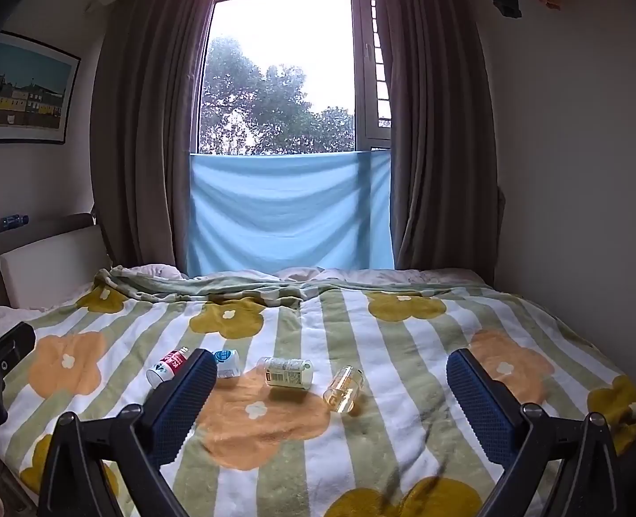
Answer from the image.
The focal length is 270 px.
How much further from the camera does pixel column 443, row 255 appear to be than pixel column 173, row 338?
58.2 centimeters

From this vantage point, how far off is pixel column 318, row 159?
130.3 centimeters

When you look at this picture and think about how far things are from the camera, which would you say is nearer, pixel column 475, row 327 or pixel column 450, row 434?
pixel column 450, row 434

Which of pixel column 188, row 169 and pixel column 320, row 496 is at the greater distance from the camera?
pixel column 188, row 169

